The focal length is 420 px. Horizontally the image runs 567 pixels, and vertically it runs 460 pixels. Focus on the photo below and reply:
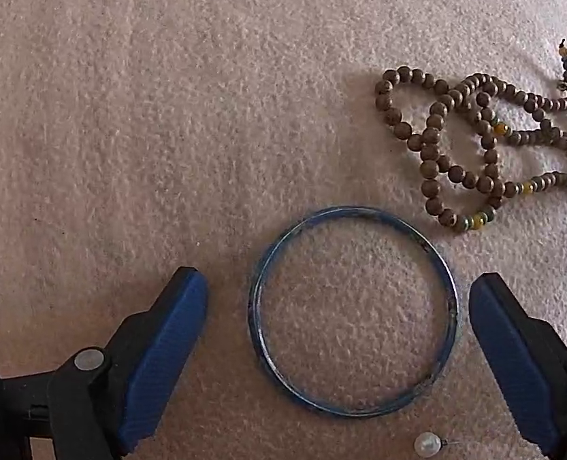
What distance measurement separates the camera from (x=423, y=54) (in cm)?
16.8

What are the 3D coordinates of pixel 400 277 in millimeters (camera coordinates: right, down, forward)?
(39, 17, 138)

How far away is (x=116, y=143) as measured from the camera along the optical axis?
127 mm

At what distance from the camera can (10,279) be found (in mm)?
108

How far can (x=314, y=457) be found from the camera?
0.117 meters

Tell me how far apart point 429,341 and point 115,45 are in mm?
153

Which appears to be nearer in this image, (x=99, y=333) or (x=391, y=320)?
(x=99, y=333)

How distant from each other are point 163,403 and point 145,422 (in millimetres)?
11

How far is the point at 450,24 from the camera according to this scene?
0.591 feet

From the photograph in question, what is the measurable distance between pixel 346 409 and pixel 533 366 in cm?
6.6

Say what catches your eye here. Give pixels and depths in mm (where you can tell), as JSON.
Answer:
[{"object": "pink blanket", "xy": [127, 43], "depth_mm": 136}, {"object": "thin blue bangle", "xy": [263, 264]}, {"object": "brown wooden bead necklace", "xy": [476, 152]}]

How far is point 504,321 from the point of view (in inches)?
3.47

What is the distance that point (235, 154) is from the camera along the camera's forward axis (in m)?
0.135

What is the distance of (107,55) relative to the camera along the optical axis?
0.133 m

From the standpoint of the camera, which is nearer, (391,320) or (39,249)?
(39,249)

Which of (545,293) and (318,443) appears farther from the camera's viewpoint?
(545,293)

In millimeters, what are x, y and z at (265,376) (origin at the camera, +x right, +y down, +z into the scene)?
(-6, 44, 120)

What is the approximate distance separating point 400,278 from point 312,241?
3.3 centimetres
